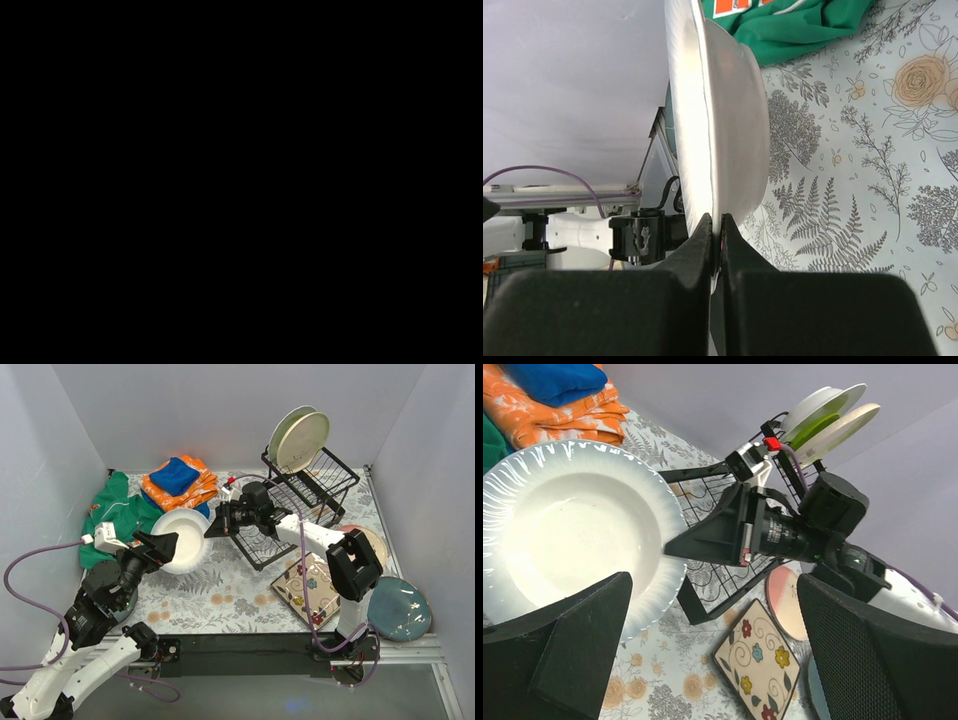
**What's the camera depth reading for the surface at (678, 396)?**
681 millimetres

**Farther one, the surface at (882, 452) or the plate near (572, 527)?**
the surface at (882, 452)

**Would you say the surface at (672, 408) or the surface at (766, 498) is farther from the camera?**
the surface at (672, 408)

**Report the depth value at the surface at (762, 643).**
649 millimetres

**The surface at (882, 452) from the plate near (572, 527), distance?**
932 millimetres

